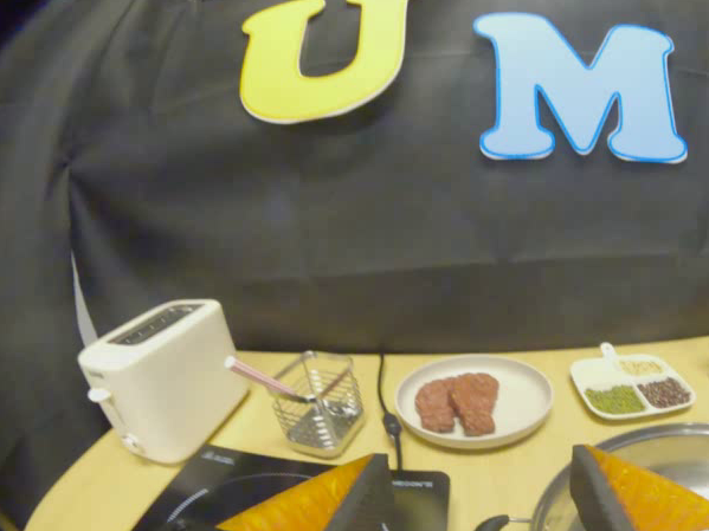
Query: Which is the far one, pixel (x=606, y=387) or pixel (x=612, y=241)?
Result: pixel (x=612, y=241)
Query: Depth estimate for pixel (x=393, y=274), please.
Result: around 62.4 centimeters
Query: Tell me the distance between pixel (x=470, y=18) and pixel (x=582, y=110).
Result: around 27.2 centimeters
Query: Compared with pixel (x=256, y=130), is pixel (x=630, y=328) closer to the camera?
Result: yes
